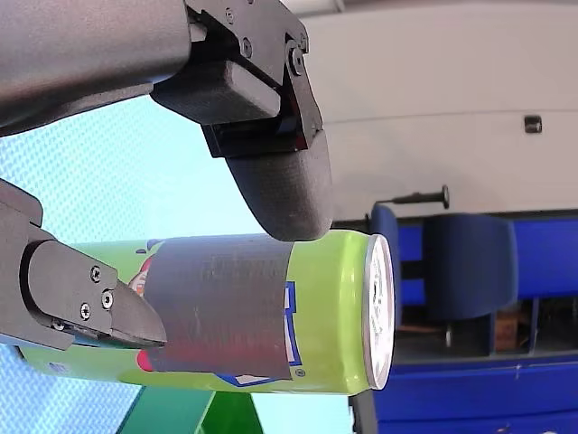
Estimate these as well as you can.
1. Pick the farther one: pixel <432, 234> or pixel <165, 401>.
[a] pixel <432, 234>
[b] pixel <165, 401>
a
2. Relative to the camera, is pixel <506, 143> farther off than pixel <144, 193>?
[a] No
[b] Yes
b
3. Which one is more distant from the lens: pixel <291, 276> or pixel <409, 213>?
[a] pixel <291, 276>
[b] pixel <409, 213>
b
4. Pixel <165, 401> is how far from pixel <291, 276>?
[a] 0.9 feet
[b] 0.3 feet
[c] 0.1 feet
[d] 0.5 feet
d
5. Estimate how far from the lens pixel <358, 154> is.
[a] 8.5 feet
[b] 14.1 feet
a
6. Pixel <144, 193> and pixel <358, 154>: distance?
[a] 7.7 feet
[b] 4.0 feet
a
